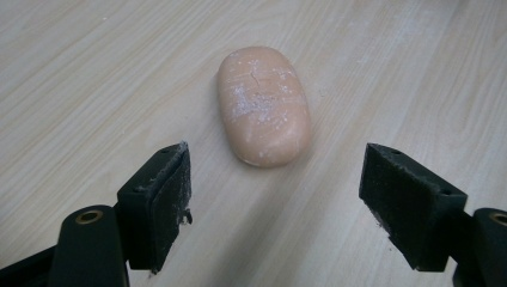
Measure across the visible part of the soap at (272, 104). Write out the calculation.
Real span ≈ 5.6 cm
Edges: (221, 116), (305, 97)
Span in pixels = √((305 − 221)² + (116 − 97)²) = 86 px
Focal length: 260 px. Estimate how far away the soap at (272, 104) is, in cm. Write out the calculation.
Depth = focal length × real span / span in pixels = 260 × 5.6 / 86 = 16.9 cm
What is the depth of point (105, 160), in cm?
17.6
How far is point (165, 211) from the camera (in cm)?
7.4
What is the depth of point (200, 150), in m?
0.179
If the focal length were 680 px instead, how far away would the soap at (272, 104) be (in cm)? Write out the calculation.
Depth = focal length × real span / span in pixels = 680 × 5.6 / 86 = 44.3 cm
